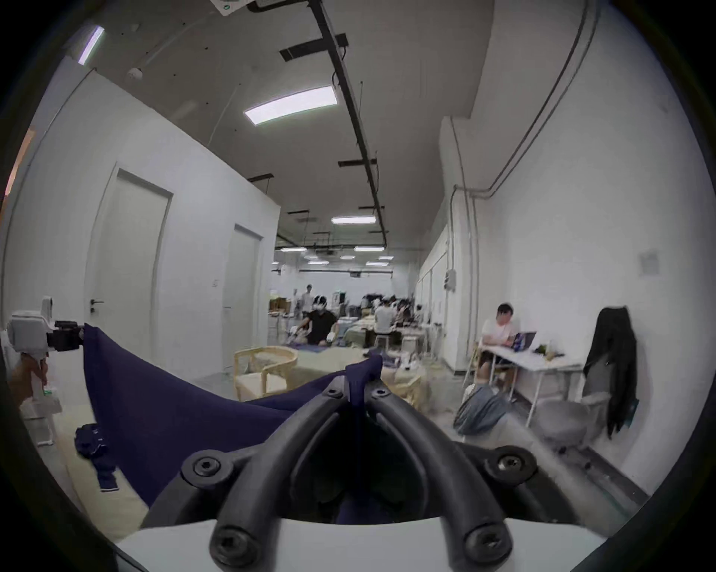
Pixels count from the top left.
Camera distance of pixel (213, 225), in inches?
Roughly 95.4 inches from the viewpoint.
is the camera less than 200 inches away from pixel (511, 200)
Yes
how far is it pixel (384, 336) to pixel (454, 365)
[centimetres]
Somewhere around 188.6 centimetres.
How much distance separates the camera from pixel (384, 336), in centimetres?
Approximately 485.7 centimetres.
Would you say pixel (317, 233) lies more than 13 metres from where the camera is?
No
